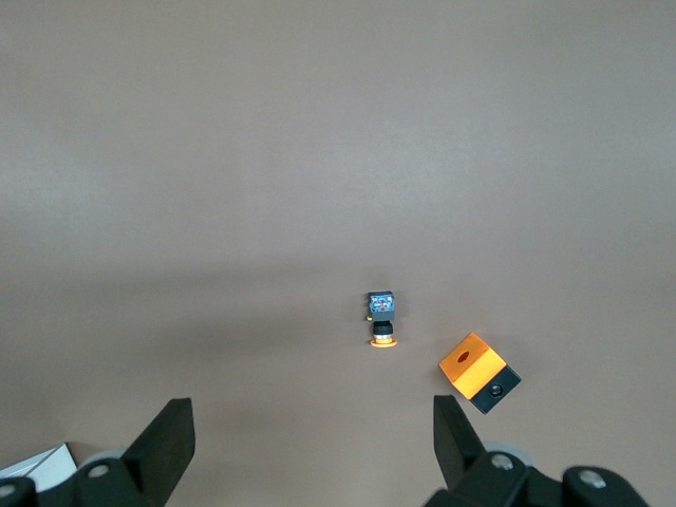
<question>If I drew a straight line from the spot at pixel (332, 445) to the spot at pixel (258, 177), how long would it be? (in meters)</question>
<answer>0.421 meters</answer>
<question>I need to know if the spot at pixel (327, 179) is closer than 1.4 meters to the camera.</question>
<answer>yes</answer>
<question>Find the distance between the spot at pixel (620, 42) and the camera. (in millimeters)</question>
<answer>565 millimeters</answer>
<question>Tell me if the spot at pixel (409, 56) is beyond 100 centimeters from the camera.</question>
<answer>no</answer>
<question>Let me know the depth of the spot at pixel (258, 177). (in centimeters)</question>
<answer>58.4 centimeters</answer>
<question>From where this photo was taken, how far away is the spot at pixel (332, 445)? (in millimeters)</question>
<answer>631 millimeters</answer>
